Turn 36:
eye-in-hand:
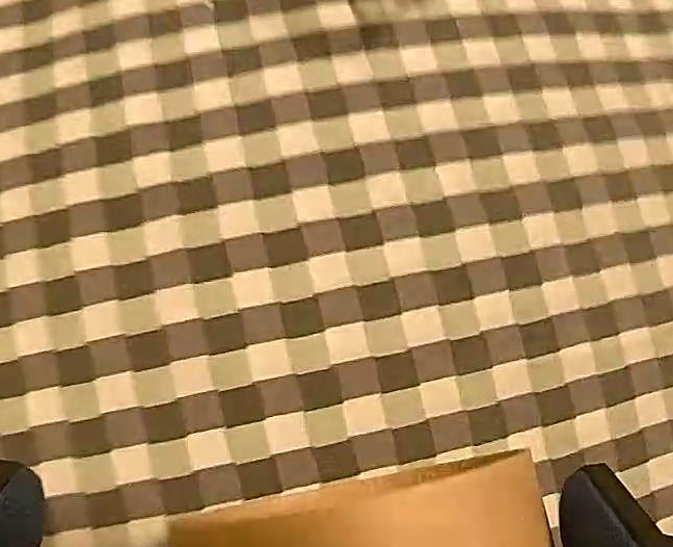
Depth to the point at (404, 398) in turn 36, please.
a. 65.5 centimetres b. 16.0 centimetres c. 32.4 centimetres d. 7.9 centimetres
b.
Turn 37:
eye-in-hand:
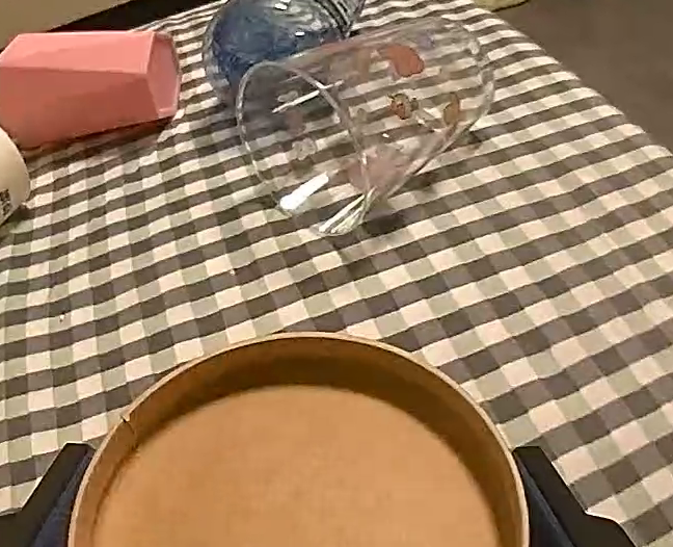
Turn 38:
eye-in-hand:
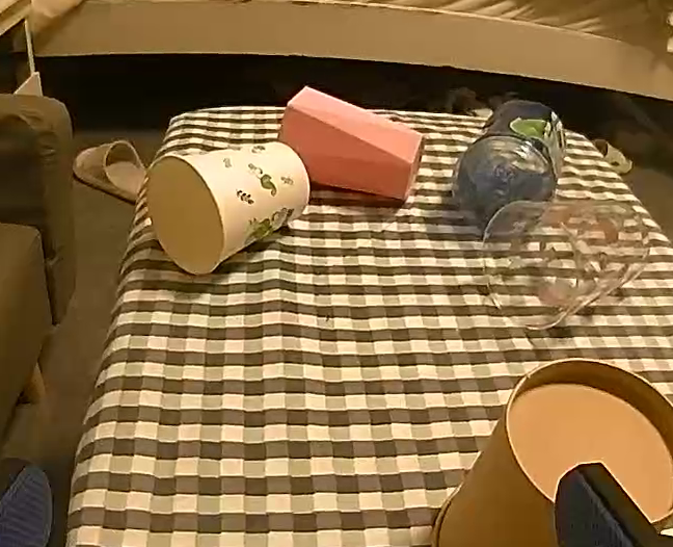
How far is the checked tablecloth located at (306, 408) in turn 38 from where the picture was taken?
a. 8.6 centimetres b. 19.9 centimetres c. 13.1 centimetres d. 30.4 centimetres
d.
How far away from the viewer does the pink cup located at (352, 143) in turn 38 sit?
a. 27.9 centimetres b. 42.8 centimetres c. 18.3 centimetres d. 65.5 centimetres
b.
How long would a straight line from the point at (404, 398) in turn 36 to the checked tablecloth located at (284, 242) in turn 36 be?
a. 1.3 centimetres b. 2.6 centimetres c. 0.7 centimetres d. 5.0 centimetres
d.
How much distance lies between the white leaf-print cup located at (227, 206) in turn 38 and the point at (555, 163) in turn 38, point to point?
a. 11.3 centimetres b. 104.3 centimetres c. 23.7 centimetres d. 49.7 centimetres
c.
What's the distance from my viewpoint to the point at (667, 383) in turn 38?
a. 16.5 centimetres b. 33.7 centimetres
b.
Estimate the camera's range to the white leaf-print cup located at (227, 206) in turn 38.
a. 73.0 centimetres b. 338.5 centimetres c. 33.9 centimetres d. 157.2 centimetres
c.
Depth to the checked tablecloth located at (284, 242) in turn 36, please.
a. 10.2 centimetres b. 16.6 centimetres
b.
